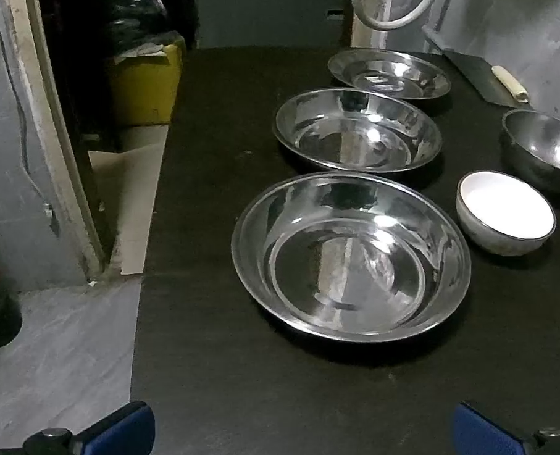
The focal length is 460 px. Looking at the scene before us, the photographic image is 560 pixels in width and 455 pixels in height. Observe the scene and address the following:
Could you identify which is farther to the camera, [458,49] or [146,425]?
[458,49]

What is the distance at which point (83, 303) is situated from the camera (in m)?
1.241

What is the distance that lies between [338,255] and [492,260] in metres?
0.132

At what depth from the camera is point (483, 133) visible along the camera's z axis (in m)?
0.512

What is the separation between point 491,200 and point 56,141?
37.87 inches

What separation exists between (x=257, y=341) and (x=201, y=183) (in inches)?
7.17

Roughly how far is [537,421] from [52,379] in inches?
44.80

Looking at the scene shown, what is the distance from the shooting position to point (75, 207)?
44.45 inches

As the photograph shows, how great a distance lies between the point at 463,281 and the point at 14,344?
1.247 meters

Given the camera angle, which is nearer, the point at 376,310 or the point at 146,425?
the point at 146,425

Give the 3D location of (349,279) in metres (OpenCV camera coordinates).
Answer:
(0.049, 0.036, 0.322)

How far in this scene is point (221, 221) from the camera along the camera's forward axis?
380 millimetres

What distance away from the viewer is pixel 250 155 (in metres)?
0.454

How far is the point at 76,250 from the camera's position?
47.73 inches

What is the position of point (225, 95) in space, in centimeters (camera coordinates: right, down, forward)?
(-6.8, -16.6, 56.0)

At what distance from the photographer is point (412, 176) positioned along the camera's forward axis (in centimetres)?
43.3

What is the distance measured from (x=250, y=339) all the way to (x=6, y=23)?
2.958 ft

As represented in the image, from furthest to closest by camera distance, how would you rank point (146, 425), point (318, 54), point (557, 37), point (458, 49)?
point (458, 49), point (318, 54), point (557, 37), point (146, 425)

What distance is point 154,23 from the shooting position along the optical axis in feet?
5.374

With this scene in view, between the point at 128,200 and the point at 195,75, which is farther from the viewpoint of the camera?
the point at 128,200

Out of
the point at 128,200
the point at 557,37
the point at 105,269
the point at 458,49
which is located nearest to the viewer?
the point at 557,37

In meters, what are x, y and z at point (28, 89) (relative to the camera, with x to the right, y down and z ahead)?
(-0.556, -0.324, 0.889)

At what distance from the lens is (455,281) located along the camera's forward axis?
11.87 inches
